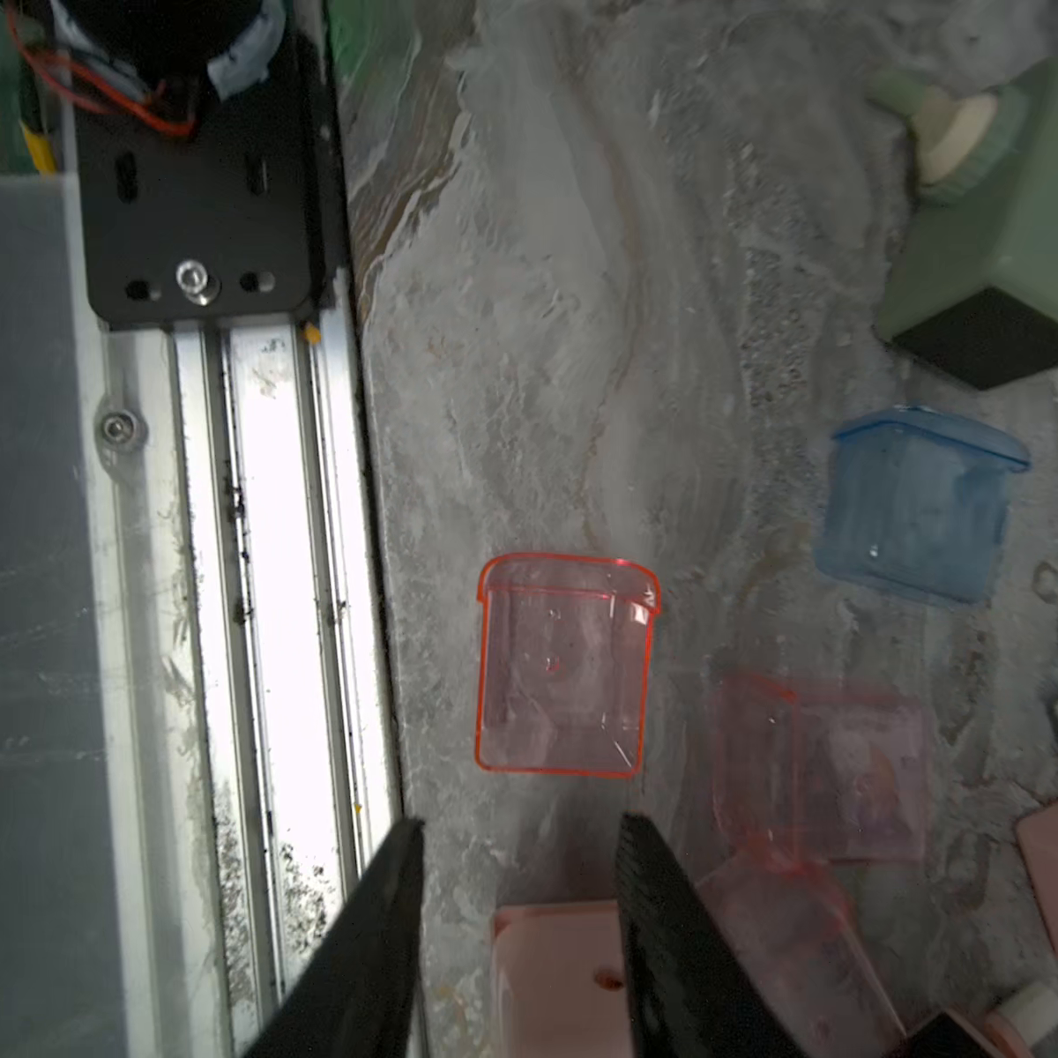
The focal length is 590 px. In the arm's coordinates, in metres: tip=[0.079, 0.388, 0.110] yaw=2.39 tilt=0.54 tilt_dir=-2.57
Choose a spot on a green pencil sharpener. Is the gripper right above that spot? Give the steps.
Green pencil sharpener: at (1045, 204)
Where the gripper would land: (485, 698)
Gap right in the image ≈ 0.158 m
Gap up in the image ≈ 0.144 m
Image right, in the arm's axes = (cos(yaw), sin(yaw)) = (cos(2.39), sin(2.39)) = (-0.731, 0.683)
Image up, in the arm's axes = (-sin(yaw), cos(yaw)) = (-0.683, -0.731)
Move = gap right × image right + gap up × image up = 0.158 × (-0.731, 0.683) + 0.144 × (-0.683, -0.731) = (-0.214, 0.003) m
Goal = tip + move = (0.079, 0.388) + (-0.214, 0.003) = (-0.135, 0.391) m
Distance to move = √((-0.214)² + 0.003²) = 0.214 m
Lined up (within 0.02 m)? 0.214 ≥ 0.02, so no
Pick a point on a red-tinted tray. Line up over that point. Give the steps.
Red-tinted tray: at (565, 664)
Where the gripper would land: (485, 698)
Gap right in the image ≈ 0.027 m
Gap up in the image ≈ 0.010 m
Image right, in the arm's axes = (cos(yaw), sin(yaw)) = (cos(2.39), sin(2.39)) = (-0.731, 0.683)
Image up, in the arm's axes = (-sin(yaw), cos(yaw)) = (-0.683, -0.731)
Move = gap right × image right + gap up × image up = 0.027 × (-0.731, 0.683) + 0.010 × (-0.683, -0.731) = (-0.027, 0.011) m
Goal = tip + move = (0.079, 0.388) + (-0.027, 0.011) = (0.052, 0.399) m
Distance to move = √((-0.027)² + 0.011²) = 0.029 m
Lined up to begin with (within 0.02 m)? 0.029 ≥ 0.02, so no
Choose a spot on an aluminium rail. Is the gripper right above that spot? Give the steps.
Aluminium rail: at (257, 548)
Where the gripper would land: (485, 698)
Gap right in the image ≈ -0.075 m
Gap up in the image ≈ 0.046 m
Image right, in the arm's axes = (cos(yaw), sin(yaw)) = (cos(2.39), sin(2.39)) = (-0.731, 0.683)
Image up, in the arm's axes = (-sin(yaw), cos(yaw)) = (-0.683, -0.731)
Move = gap right × image right + gap up × image up = -0.075 × (-0.731, 0.683) + 0.046 × (-0.683, -0.731) = (0.023, -0.085) m
Goal = tip + move = (0.079, 0.388) + (0.023, -0.085) = (0.102, 0.303) m
Distance to move = √(0.023² + (-0.085)²) = 0.088 m
Lined up (within 0.02 m)? 0.088 ≥ 0.02, so no
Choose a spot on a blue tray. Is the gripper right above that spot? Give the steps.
Blue tray: at (918, 502)
Where the gripper would land: (485, 698)
Gap right in the image ≈ 0.143 m
Gap up in the image ≈ 0.064 m
Image right, in the arm's axes = (cos(yaw), sin(yaw)) = (cos(2.39), sin(2.39)) = (-0.731, 0.683)
Image up, in the arm's axes = (-sin(yaw), cos(yaw)) = (-0.683, -0.731)
Move = gap right × image right + gap up × image up = 0.143 × (-0.731, 0.683) + 0.064 × (-0.683, -0.731) = (-0.148, 0.051) m
Goal = tip + move = (0.079, 0.388) + (-0.148, 0.051) = (-0.069, 0.439) m
Distance to move = √((-0.148)² + 0.051²) = 0.157 m
Lined up (within 0.02 m)? 0.157 ≥ 0.02, so no
